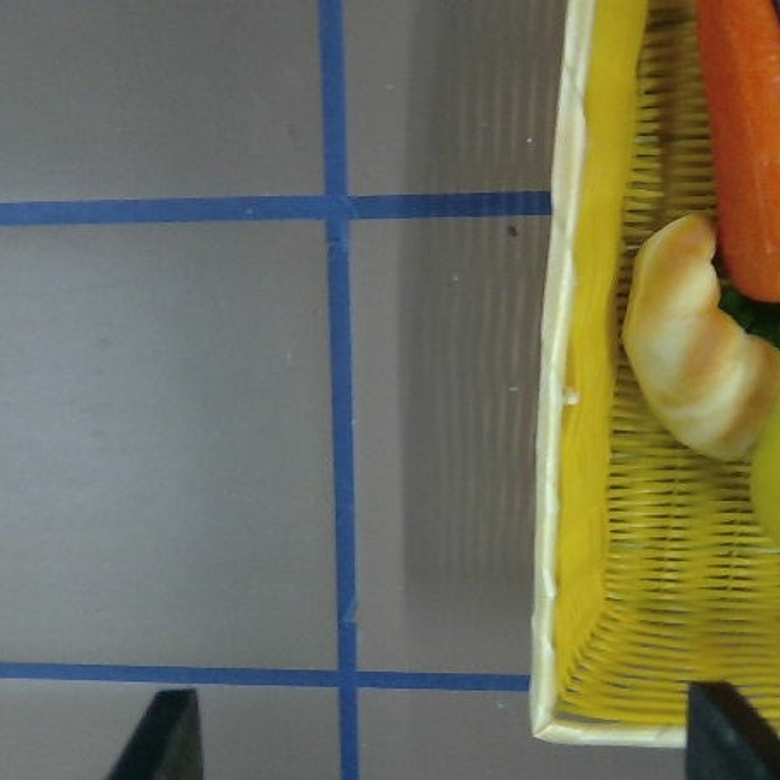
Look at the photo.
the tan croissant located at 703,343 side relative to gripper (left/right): Right.
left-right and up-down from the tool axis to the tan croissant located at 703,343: 11.6 centimeters to the right, 6.7 centimeters up.
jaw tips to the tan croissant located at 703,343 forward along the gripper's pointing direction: 16.6 centimeters.
